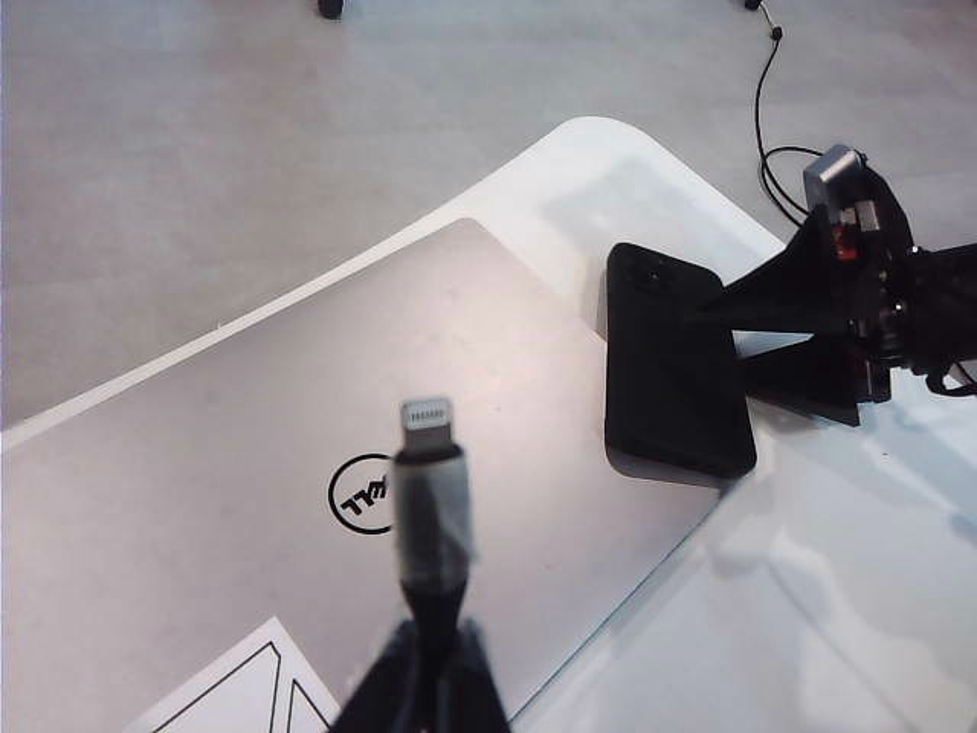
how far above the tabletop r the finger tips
around 22.7 centimeters
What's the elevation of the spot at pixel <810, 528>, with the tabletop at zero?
around 0.0 centimeters
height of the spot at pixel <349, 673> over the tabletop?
around 1.7 centimeters
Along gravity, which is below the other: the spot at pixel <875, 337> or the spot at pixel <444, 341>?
the spot at pixel <444, 341>
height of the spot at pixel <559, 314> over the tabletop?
around 1.9 centimeters
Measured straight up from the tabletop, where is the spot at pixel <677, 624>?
around 0.0 centimeters
